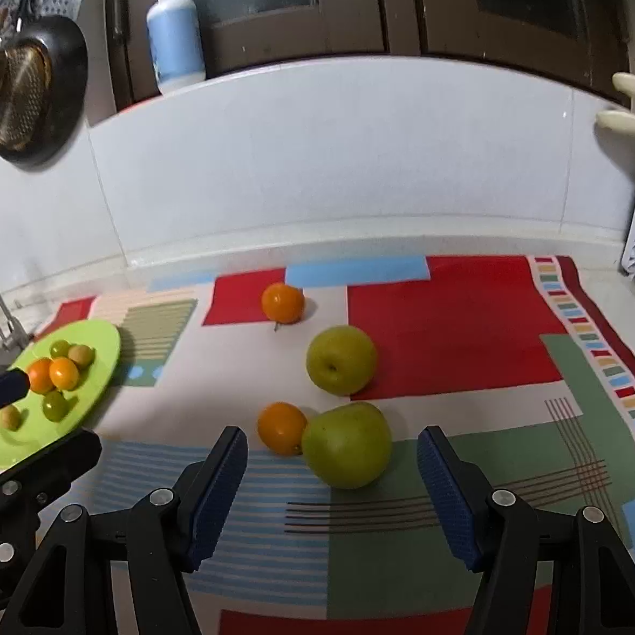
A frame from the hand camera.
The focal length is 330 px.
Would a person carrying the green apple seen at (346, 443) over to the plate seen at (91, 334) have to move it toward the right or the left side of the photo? left
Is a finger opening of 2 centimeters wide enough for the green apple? no
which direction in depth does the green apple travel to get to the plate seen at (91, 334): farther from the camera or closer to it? farther
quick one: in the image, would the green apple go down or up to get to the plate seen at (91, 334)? up
